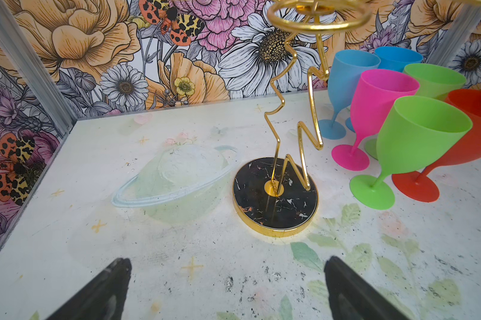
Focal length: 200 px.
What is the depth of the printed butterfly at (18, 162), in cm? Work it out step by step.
Actual size: about 13.1 cm
Edges: (10, 198), (25, 138)
Apparent size = sqrt((25 - 10)^2 + (198 - 138)^2) = 62 px
Distance = focal length * actual size / apparent size = 200 * 13.1 / 62 = 42.3 cm
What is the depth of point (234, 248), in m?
0.322
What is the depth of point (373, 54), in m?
0.406
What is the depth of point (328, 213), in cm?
35.7
